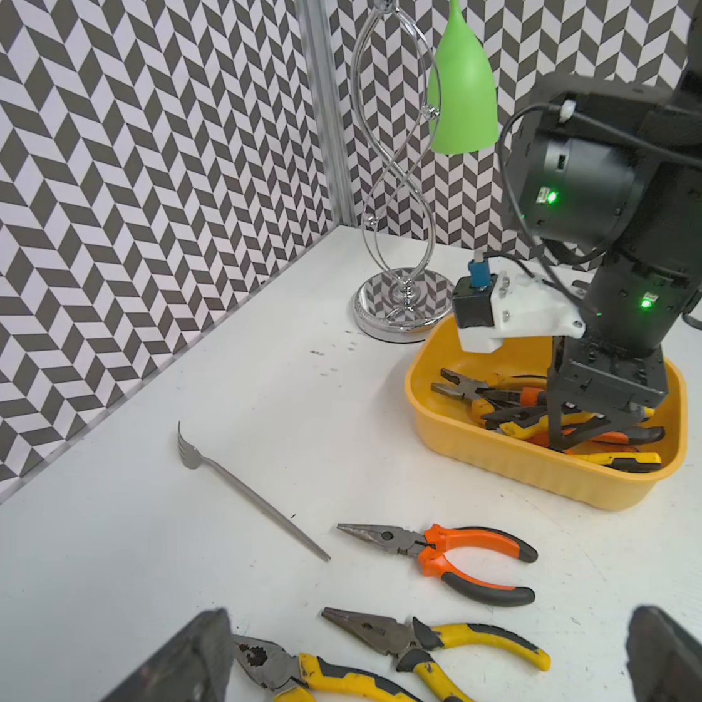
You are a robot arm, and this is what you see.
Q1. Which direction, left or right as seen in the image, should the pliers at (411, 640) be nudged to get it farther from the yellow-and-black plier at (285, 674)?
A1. right

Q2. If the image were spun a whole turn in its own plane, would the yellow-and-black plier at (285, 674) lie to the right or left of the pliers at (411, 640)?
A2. left

